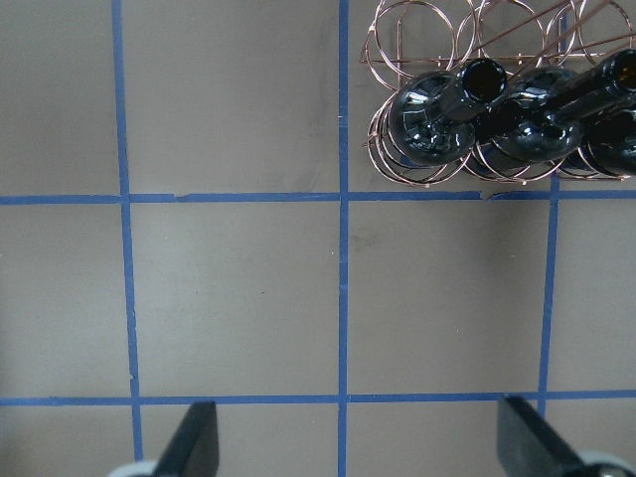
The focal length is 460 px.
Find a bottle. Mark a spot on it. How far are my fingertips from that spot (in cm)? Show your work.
Where the fingertips would meet: at (355, 408), depth ≈ 16.0 cm
Bottle: at (433, 111), depth ≈ 32.4 cm
Ahead = object depth - fingertip depth = 32.4 - 16.0 = 16.4 cm
Right of the fingertips ≈ 6.7 cm
Down from the fingertips ≈ -14.7 cm
Total distance = √(ahead² + right² + down²) = √(16.4² + 6.7² + (-14.7)²) = 23.0 cm
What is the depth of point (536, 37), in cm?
49.4
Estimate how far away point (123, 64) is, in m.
0.493
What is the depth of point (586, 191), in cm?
51.8
